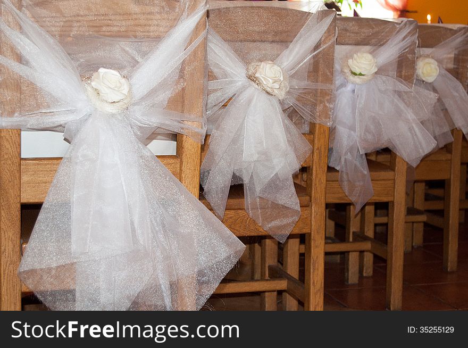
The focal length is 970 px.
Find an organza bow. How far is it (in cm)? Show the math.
Pixel: (260, 129)
Endpoints: (250, 215), (312, 14)
Size in pixels = sqrt((312 - 250)^2 + (215 - 14)^2) = 210 px
Actual size ≈ 53.3 cm
Distance from the camera = focal length * actual size / size in pixels = 970 * 53.3 / 210 = 246.2 cm
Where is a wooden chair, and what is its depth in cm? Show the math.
Pixel: (379, 179)
Endpoints: (373, 19), (385, 304)
Size in pixels = sqrt((385 - 373)^2 + (304 - 19)^2) = 285 px
Actual size ≈ 86.8 cm
Distance from the camera = focal length * actual size / size in pixels = 970 * 86.8 / 285 = 295.4 cm
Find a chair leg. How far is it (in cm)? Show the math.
Pixel: (316, 222)
Endpoints: (313, 310), (321, 125)
Size in pixels = sqrt((321 - 313)^2 + (310 - 125)^2) = 185 px
Actual size ≈ 48.9 cm
Distance from the camera = focal length * actual size / size in pixels = 970 * 48.9 / 185 = 256.4 cm
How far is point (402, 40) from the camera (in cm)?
279.3
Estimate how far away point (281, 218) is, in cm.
249.7
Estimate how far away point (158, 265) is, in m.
2.183
